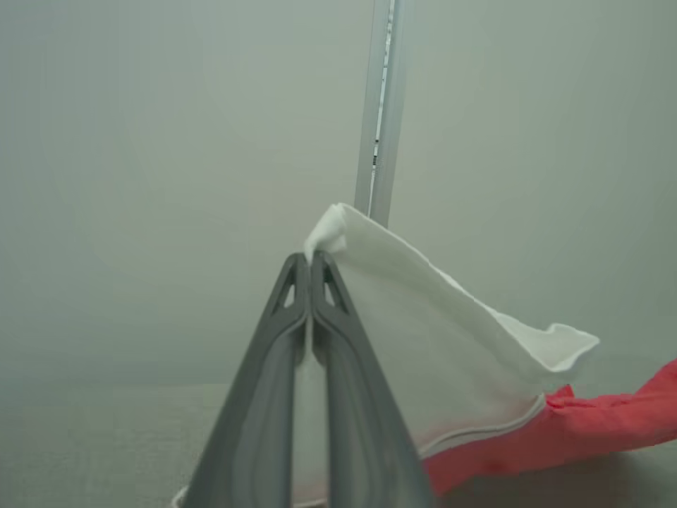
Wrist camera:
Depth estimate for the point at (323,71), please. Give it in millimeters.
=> about 484 millimeters
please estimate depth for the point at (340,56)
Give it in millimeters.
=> about 485 millimeters
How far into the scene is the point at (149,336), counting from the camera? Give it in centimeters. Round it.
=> about 51 centimeters
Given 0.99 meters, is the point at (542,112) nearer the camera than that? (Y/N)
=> Y
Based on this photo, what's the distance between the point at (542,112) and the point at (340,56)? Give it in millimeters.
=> about 356 millimeters
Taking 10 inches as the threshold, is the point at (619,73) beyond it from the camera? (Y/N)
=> Y
